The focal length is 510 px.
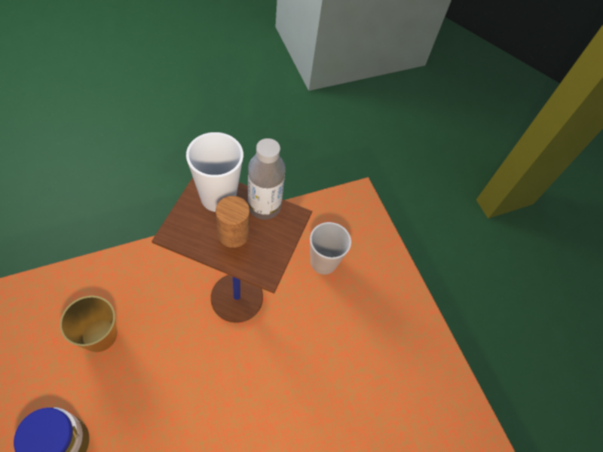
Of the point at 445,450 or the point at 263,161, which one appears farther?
the point at 445,450

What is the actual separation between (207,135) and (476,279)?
1.426 meters

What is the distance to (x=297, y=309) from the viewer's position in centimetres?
99.4

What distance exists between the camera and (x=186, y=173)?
6.438 feet

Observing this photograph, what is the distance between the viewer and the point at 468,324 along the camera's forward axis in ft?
5.790

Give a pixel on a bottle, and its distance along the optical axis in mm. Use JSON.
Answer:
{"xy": [266, 180], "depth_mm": 672}

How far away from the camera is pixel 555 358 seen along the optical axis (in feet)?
5.685

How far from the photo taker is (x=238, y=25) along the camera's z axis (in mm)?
2409

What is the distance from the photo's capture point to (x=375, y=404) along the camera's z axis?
0.919 m

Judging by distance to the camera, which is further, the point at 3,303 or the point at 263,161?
the point at 3,303

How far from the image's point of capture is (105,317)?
93.4cm

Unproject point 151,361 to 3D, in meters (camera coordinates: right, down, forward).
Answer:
(-0.271, 0.244, 0.918)

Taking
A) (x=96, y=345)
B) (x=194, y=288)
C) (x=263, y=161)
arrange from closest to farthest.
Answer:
(x=263, y=161) → (x=96, y=345) → (x=194, y=288)

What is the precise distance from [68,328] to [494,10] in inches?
91.94

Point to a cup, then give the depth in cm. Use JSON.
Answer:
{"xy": [215, 162], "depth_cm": 73.9}

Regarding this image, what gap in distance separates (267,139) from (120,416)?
55.1cm

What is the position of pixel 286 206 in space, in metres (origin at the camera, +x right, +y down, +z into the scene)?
(-0.023, -0.030, 0.772)

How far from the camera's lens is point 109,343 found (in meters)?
0.904

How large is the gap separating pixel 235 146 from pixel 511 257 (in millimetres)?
1520
